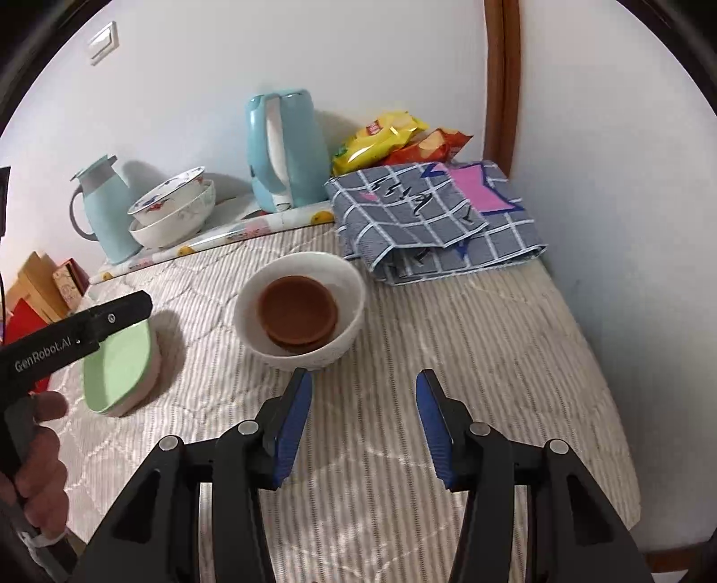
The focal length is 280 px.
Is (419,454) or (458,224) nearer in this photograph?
(419,454)

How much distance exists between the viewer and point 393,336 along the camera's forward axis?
0.256 metres

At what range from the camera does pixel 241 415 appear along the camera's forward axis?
0.698 feet

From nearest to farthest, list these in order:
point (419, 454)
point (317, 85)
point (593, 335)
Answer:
1. point (419, 454)
2. point (593, 335)
3. point (317, 85)

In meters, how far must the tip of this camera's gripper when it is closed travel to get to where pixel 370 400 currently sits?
0.098

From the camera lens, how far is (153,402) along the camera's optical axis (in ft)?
0.723

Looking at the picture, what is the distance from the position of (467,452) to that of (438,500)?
13.8 cm

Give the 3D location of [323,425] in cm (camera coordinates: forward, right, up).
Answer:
(20.6, -3.2, -9.7)

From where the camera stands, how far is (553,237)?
0.396 meters

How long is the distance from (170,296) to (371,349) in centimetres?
29.9

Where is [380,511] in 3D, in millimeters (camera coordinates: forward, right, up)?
(159, 12, -150)

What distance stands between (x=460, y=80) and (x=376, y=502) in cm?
63.4

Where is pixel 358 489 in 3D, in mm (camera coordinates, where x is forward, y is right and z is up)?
(171, -4, -136)

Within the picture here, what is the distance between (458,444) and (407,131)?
0.423 m

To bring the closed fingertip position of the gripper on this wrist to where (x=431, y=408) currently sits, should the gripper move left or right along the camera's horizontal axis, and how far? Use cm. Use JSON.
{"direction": "right", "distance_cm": 2.4}

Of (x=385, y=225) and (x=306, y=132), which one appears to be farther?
(x=306, y=132)

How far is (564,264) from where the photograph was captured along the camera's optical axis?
0.380 m

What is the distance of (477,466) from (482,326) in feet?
0.688

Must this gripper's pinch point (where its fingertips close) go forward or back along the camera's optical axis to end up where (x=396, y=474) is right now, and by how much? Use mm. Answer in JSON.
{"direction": "forward", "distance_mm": 47}

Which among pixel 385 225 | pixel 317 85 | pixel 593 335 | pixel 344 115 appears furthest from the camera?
pixel 344 115

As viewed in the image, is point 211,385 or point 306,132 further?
point 306,132

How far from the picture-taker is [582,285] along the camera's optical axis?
0.341 meters

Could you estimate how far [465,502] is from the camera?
157 millimetres

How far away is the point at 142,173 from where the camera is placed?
40.3 centimetres

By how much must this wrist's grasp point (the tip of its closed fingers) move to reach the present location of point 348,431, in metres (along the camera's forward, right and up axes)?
(0.072, -0.013, -0.063)

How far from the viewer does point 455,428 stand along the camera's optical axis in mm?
77

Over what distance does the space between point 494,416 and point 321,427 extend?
0.465ft
